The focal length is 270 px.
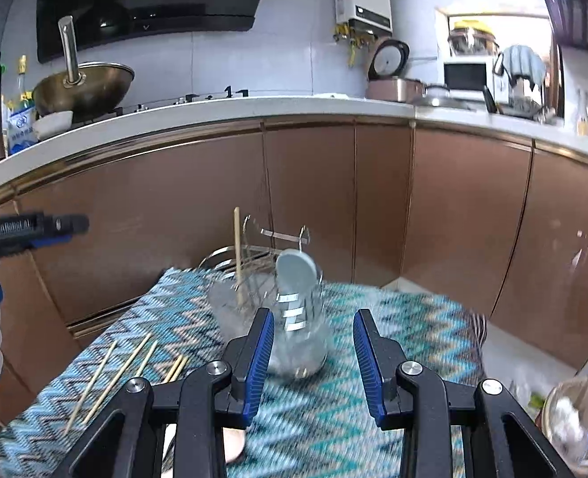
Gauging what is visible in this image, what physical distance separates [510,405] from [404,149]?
976 millimetres

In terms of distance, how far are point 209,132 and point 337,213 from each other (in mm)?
441

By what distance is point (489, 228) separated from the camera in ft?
2.412

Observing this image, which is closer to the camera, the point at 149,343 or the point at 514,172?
the point at 149,343

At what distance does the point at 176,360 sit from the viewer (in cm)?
33.3

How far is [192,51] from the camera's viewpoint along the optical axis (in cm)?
86.3

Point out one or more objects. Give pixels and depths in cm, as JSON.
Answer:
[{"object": "pale blue spoon", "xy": [296, 277], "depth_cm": 28.3}]

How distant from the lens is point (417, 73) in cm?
125.2

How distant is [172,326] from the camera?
40.1 cm

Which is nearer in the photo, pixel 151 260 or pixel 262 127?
pixel 151 260

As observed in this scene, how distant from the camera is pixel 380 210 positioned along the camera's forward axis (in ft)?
2.985

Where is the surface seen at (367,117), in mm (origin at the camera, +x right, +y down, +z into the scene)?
(212, -364, 739)

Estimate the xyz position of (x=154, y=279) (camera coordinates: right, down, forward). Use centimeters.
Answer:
(-31.2, 8.8, 54.8)

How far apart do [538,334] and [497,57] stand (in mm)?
1066

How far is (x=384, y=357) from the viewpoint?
0.077 m

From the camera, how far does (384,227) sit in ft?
3.128

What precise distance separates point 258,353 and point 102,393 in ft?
1.186

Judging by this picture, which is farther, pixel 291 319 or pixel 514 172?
pixel 514 172
